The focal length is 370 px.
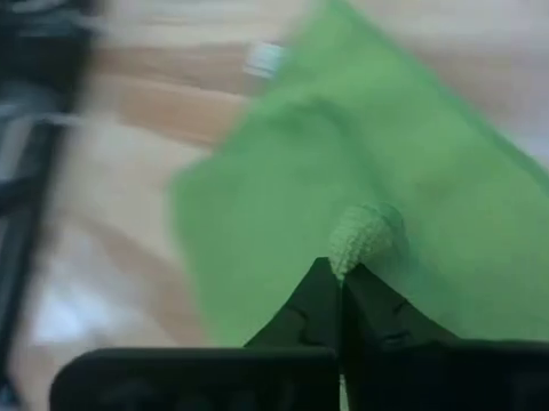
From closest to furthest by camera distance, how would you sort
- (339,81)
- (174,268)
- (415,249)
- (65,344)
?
(415,249), (339,81), (174,268), (65,344)

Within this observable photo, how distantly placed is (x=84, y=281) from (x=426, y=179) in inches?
12.48

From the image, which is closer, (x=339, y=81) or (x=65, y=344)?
(x=339, y=81)

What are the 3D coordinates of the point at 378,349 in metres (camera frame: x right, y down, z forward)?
(0.017, 0.024, 0.061)

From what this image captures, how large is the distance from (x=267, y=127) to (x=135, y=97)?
0.530 feet

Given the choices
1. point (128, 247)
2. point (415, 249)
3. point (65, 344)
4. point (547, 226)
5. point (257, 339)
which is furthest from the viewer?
point (65, 344)

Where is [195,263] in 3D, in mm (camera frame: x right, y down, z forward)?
(-53, 39, 253)

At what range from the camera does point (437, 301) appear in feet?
0.49

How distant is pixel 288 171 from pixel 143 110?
16.9 cm

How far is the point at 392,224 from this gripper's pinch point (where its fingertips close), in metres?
0.07

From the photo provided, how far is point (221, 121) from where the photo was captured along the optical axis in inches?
9.93

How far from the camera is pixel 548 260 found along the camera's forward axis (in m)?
0.13

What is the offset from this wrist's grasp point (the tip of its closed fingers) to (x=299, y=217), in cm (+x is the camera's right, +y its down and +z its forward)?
(-0.3, -1.2, 9.4)

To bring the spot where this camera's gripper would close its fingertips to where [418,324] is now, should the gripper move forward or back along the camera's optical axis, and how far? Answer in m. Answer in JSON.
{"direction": "back", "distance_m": 0.044}

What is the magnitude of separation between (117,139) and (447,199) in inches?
11.31

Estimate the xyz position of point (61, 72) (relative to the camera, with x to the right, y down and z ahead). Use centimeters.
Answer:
(-22.4, -14.0, 40.0)

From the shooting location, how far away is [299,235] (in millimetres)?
201

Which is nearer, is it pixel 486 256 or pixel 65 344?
pixel 486 256

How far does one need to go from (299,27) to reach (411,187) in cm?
12.1

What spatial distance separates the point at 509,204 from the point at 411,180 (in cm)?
4.0

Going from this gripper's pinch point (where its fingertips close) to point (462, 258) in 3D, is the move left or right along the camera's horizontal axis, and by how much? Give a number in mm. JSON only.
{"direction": "right", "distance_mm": 60}

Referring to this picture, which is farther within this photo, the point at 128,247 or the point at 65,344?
the point at 65,344

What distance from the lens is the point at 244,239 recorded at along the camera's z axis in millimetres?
227

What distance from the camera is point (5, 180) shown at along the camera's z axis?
41.3 centimetres

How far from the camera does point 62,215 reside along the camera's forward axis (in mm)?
393

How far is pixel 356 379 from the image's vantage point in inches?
2.98

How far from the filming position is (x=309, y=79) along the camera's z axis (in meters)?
0.21
